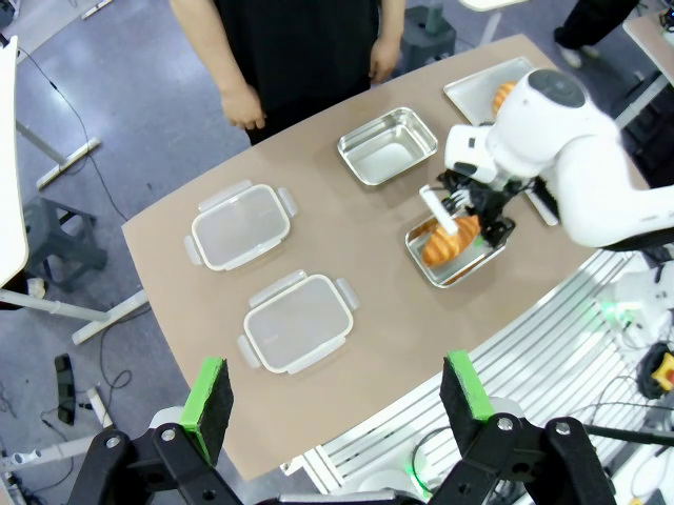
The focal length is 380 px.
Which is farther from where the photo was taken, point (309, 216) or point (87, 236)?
point (87, 236)

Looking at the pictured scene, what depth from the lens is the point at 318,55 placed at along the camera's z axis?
29.75 inches

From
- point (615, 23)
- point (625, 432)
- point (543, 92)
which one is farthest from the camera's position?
point (615, 23)

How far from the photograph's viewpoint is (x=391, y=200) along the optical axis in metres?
0.762

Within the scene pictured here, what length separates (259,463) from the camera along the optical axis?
0.638 metres

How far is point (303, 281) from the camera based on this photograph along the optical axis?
720mm

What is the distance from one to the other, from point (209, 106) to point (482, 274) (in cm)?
172.9

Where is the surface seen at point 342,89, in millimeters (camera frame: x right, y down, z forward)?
(16, -426, 902)

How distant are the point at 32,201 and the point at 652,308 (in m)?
2.232

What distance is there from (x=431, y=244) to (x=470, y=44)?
6.210ft

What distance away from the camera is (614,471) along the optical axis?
0.694 m

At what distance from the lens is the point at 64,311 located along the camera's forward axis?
1248 mm

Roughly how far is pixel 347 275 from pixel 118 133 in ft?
6.055

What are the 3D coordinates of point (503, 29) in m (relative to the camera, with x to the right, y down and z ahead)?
(1.089, -1.488, 2.007)

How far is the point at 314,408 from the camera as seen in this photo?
66.5 cm

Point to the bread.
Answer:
(450, 240)

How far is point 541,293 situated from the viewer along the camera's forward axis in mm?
710

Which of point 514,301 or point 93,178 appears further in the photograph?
point 93,178

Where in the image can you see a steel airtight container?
(445, 273)
